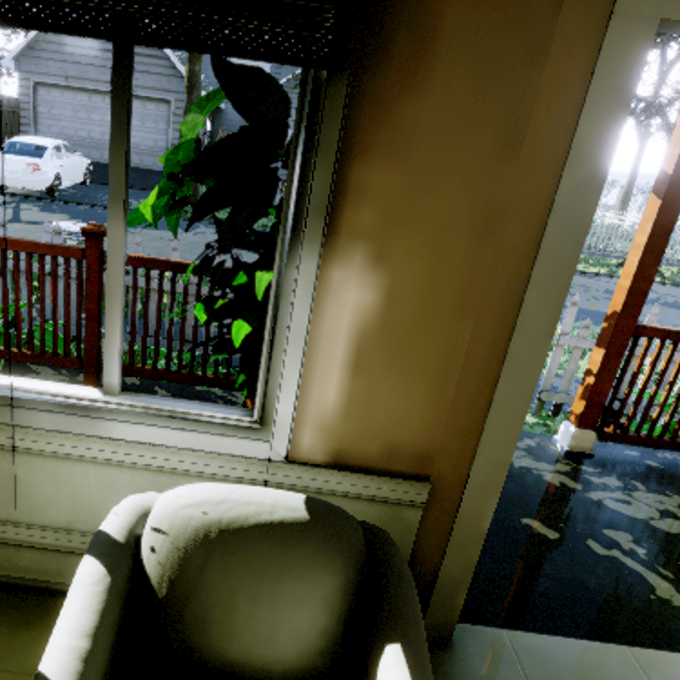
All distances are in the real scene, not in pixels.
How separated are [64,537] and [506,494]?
248cm

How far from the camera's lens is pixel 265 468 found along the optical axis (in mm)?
1954

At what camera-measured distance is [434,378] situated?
1924 millimetres

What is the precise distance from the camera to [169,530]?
1346mm

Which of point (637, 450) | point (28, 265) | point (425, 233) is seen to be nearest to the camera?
point (425, 233)

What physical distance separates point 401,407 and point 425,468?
252 millimetres

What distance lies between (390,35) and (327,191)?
42 cm

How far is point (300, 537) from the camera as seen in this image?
53.7 inches

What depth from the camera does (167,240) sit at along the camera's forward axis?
492 inches

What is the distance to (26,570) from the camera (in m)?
2.02

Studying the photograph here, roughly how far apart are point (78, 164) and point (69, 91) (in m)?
4.67

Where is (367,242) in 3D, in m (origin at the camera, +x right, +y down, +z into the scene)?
(0.07, -0.29, 1.77)

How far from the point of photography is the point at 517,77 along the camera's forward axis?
1669 mm

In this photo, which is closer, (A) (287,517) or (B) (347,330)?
(A) (287,517)

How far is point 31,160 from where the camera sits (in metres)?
15.0

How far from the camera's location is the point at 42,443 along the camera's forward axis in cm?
186

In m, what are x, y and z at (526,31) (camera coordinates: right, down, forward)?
(0.46, -0.79, 1.64)

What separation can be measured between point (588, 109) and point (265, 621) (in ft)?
5.12

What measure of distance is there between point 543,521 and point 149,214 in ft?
8.61

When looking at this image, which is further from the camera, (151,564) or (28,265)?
(28,265)

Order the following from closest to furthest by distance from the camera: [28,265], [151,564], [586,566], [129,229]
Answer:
[151,564] → [586,566] → [28,265] → [129,229]

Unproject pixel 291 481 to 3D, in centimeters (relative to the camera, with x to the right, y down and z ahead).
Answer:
(-18, 49, 198)
